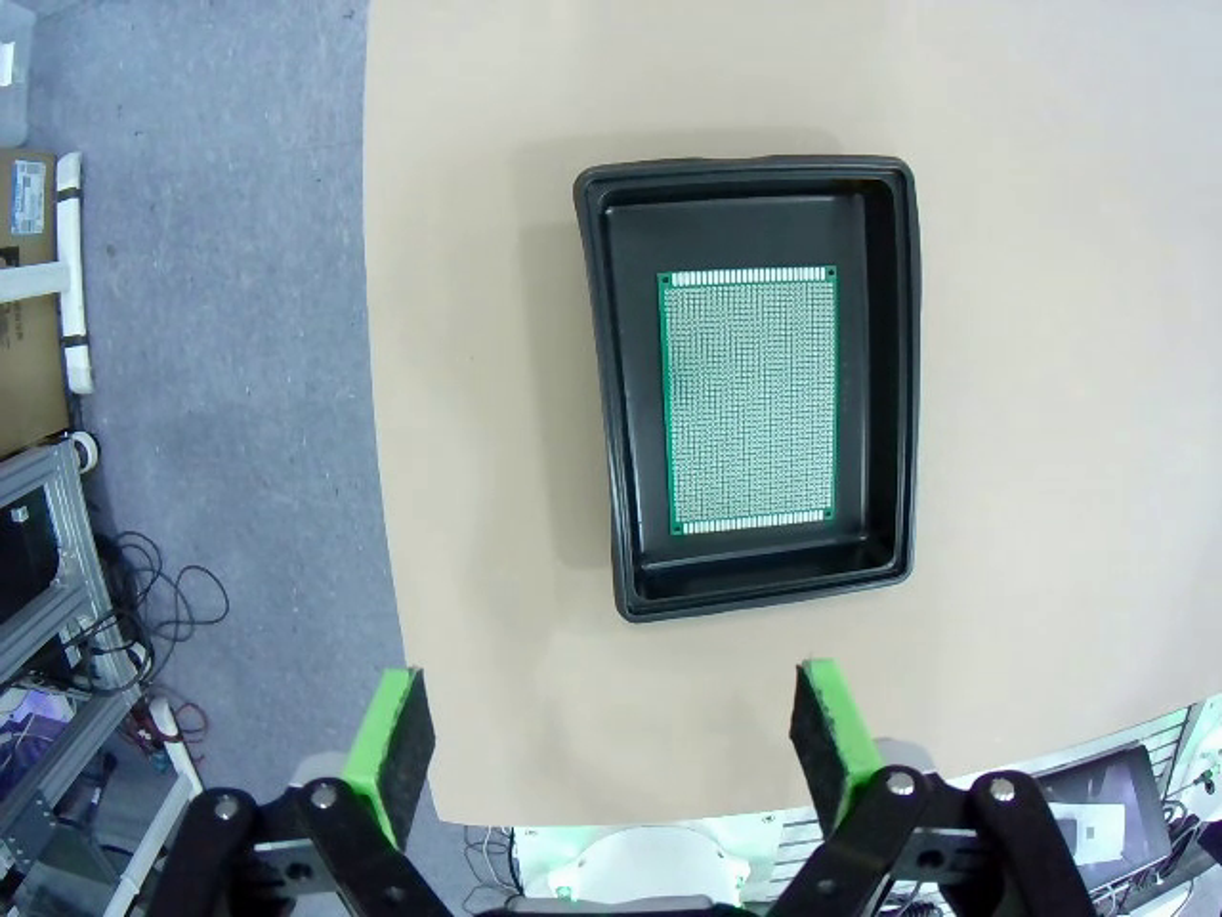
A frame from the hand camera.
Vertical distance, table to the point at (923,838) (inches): 9
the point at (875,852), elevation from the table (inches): 9
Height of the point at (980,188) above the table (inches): 0
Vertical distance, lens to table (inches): 12
